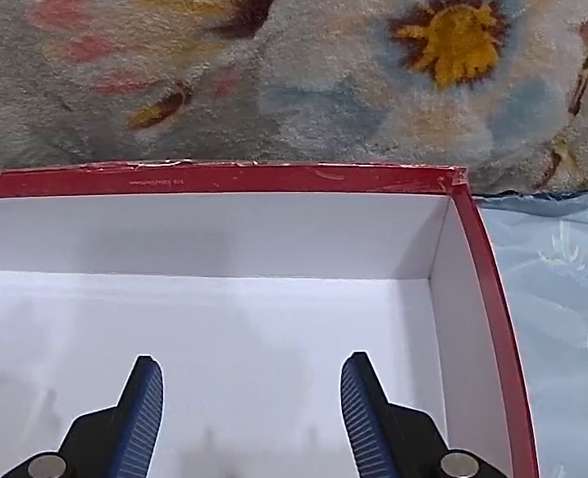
<question>Guess how far the spot at [446, 458] is from the lens. (Unit: millimetres)</question>
<answer>79 millimetres.</answer>
<question>Guess how far the spot at [539, 266] is from the lens. (Unit: millimetres)</question>
<answer>316 millimetres.</answer>
<question>Guess how far the spot at [28, 408] is from the lens. (Unit: millimetres)</question>
<answer>258 millimetres.</answer>
<question>Guess how far the spot at [441, 301] is from the lens. (Unit: millimetres)</question>
<answer>282 millimetres.</answer>
<question>Guess how far the spot at [412, 446] is from the lens. (Unit: millimetres)</question>
<answer>84 millimetres.</answer>
